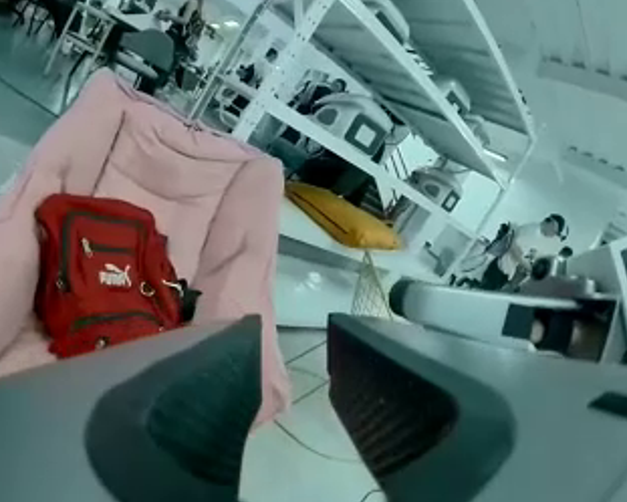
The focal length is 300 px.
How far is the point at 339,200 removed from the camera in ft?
4.740

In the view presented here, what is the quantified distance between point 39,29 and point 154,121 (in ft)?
12.952

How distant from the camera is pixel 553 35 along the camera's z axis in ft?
5.663

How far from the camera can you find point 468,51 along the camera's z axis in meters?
1.262

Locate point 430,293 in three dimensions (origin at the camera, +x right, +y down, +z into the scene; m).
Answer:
(0.064, 0.025, 0.170)

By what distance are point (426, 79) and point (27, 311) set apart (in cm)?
137.7

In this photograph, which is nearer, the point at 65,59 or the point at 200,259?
the point at 200,259

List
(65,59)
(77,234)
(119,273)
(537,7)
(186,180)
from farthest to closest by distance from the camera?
(65,59)
(537,7)
(186,180)
(119,273)
(77,234)

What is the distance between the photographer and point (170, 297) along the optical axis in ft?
2.047

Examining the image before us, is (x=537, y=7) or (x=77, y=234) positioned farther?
(x=537, y=7)

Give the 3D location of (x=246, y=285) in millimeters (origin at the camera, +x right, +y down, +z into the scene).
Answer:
(-157, 85, 740)

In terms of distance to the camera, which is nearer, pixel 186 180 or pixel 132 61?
pixel 186 180

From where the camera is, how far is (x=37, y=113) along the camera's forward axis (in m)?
1.264

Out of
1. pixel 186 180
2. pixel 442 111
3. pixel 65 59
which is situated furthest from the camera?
pixel 65 59

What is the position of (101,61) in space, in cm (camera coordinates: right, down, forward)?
(-181.9, -151.1, 188.9)

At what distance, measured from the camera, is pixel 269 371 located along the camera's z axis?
0.570 m

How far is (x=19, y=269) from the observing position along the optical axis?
405 millimetres

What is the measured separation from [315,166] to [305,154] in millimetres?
132

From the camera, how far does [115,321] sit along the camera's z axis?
0.504m

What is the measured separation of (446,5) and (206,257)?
4.586 ft

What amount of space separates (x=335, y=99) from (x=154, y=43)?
1.709 metres

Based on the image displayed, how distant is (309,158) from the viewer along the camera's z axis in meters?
1.975

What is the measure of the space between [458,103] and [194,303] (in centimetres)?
159.1
